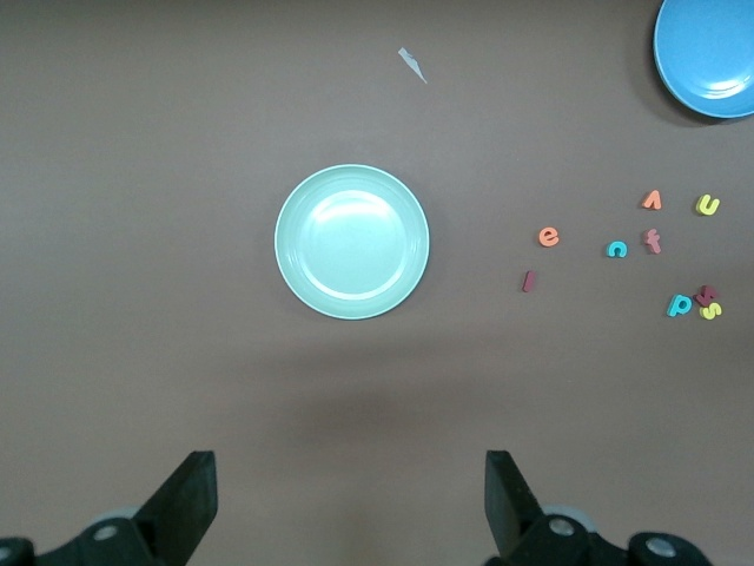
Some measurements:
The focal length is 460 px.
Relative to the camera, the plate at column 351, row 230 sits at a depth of 60.1 cm.
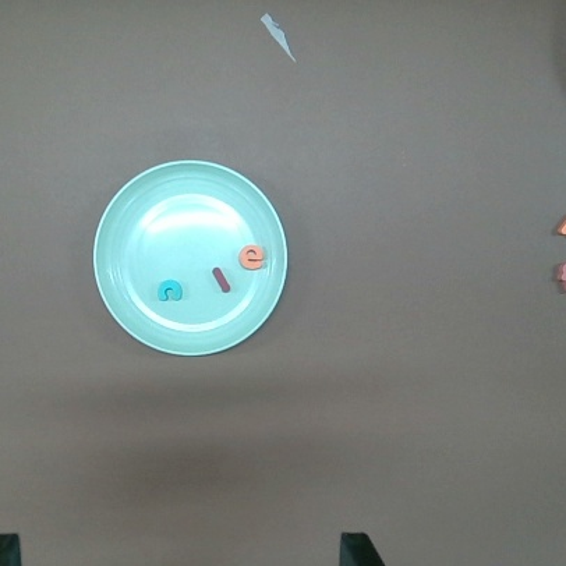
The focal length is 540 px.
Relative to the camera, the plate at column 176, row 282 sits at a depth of 57.3 cm.
